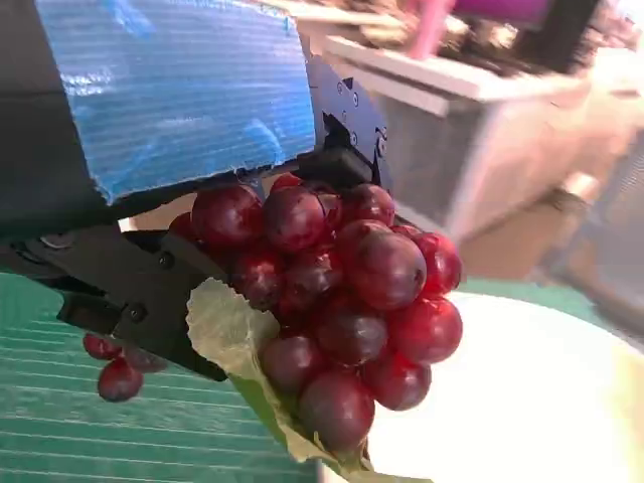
Q: Depth estimate for pixel column 447, row 409, please.
A: 283 mm or so.
Q: between pixel column 451, row 463 and pixel column 546, row 342 which is further from camera
A: Pixel column 546, row 342.
Q: What is the direct line distance between pixel column 546, row 342 and pixel column 469, row 386?
A: ~75 mm
